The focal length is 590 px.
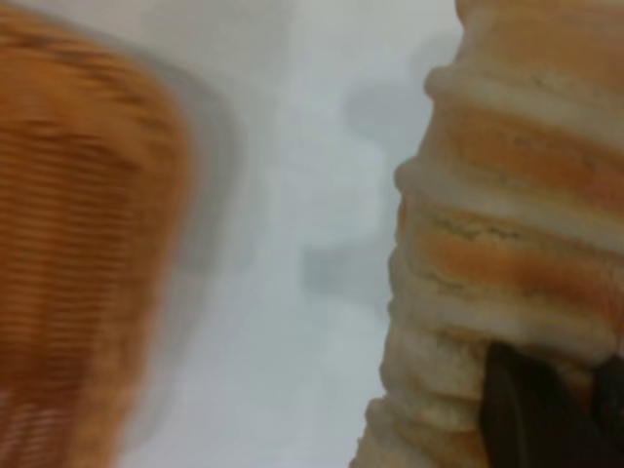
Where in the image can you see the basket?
[78,244]

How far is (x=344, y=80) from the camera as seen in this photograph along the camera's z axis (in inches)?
11.50

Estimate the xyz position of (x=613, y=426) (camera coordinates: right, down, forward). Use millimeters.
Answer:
(54, 33, 106)

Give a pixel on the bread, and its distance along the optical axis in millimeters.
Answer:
(507,195), 114 millimeters

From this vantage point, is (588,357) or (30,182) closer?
(588,357)

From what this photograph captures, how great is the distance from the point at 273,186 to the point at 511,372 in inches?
8.15

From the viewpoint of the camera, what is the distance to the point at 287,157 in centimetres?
29.9

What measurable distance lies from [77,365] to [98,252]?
0.06 metres

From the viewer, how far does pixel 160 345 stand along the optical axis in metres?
0.32

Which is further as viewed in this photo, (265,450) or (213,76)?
(265,450)

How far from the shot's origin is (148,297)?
309 millimetres

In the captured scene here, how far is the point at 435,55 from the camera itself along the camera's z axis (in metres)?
0.29

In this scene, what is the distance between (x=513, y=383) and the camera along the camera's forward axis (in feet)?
0.34

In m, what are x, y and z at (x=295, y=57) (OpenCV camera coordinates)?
(-0.005, -0.089, 0.291)

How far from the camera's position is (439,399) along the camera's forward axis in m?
0.12

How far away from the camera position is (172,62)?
0.29 metres

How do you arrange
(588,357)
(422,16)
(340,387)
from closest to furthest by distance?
(588,357) → (422,16) → (340,387)

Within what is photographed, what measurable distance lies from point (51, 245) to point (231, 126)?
0.362ft

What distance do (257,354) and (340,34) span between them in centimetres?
16.8
